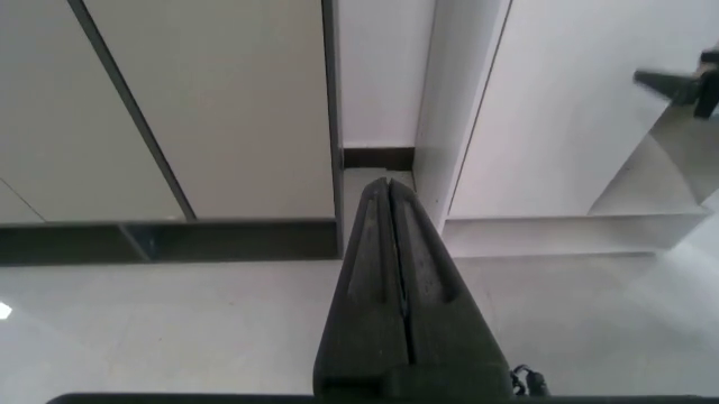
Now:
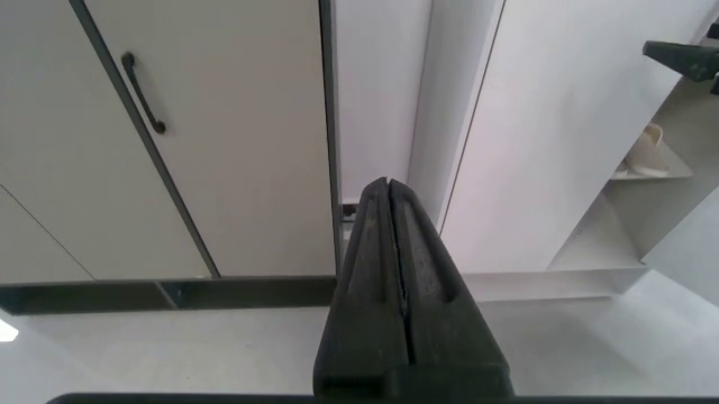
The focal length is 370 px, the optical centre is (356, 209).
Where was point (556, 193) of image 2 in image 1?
[615, 97]
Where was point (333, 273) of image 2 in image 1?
[332, 216]
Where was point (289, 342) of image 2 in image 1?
[279, 300]
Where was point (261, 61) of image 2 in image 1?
out of view
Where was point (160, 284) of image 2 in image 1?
[125, 229]
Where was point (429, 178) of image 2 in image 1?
[449, 93]
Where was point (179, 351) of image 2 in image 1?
[150, 309]
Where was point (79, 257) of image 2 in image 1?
[21, 188]
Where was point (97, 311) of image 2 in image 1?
[57, 264]
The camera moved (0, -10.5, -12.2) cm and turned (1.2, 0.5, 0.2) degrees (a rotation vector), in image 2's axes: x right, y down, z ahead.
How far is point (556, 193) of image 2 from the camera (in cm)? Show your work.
In image 1: (615, 97)
Lens distortion: small
Corrected for the turn = (615, 97) rotated by (-1.2, -0.5, -0.2) degrees = (608, 105)
Disparity in y = 105 − 193 = -88 px
Pixels from centre = 105 − 209 = -104 px
Depth = (focal length × move down − pixels from centre × move ahead) ÷ disparity = (370 × (-10.5) − (-104) × (-12.2)) ÷ (-88) = (-3885 − 1268.8) ÷ (-88) = -5153.8 ÷ (-88) = 58.6 cm
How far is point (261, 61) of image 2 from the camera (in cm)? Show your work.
In image 1: out of view, so can't triangulate
Estimated depth ≈ 40.2 cm
